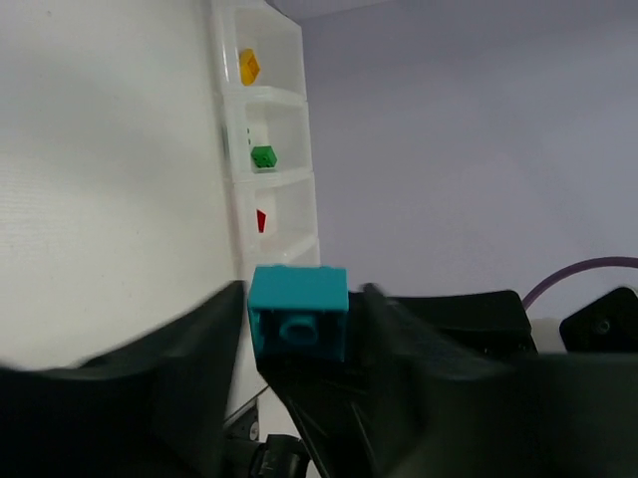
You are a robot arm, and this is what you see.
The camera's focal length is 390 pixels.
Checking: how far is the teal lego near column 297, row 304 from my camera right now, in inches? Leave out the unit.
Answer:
4.9
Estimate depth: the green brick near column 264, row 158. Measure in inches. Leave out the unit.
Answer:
25.3
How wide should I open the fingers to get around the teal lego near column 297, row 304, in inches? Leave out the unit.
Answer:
1.2
